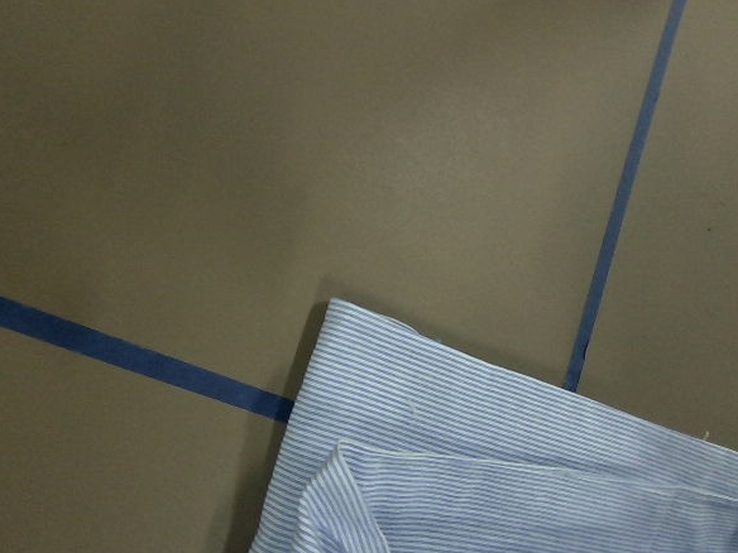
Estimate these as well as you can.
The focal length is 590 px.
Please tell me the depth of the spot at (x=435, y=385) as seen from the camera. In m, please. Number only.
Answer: 0.272
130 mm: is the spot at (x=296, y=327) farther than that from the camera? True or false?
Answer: True.
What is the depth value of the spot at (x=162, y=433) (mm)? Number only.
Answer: 230
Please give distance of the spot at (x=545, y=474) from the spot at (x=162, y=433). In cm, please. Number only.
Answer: 18.5
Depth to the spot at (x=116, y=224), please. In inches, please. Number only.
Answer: 8.9
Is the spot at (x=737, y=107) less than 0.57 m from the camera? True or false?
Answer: True.
